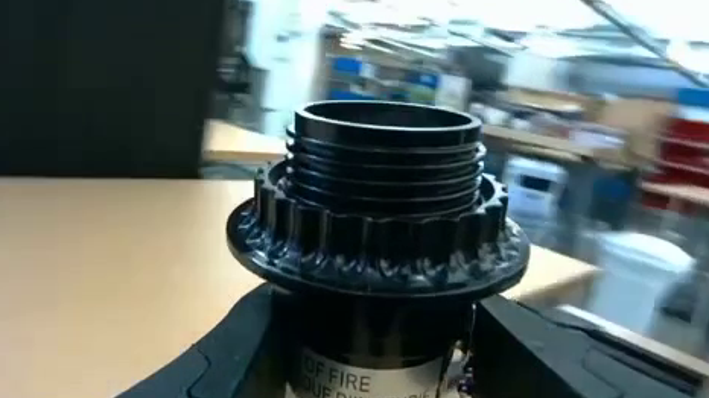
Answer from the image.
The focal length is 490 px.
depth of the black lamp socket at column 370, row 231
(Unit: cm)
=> 7.7cm
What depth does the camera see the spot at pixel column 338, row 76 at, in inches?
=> 195.8in
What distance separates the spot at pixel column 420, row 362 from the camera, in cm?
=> 8.7cm
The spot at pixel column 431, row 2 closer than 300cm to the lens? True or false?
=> false
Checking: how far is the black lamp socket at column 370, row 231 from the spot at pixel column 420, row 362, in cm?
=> 2.8cm
